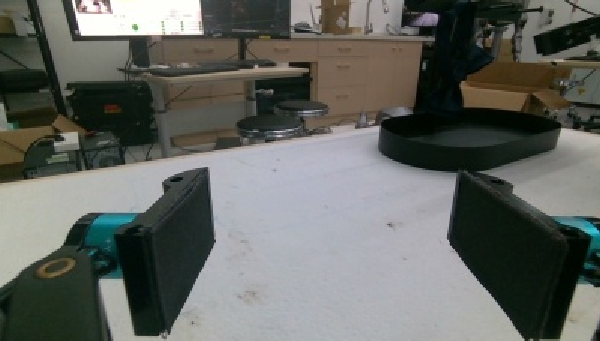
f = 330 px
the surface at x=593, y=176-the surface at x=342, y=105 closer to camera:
surface at x=593, y=176
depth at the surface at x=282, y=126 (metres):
1.52
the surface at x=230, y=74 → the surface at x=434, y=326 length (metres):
1.52
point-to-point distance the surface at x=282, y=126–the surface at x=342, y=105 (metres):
1.20
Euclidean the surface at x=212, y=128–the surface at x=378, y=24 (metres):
1.94
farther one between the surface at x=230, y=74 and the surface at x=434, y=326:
surface at x=230, y=74
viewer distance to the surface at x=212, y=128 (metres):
2.11
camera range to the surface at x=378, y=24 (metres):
3.04
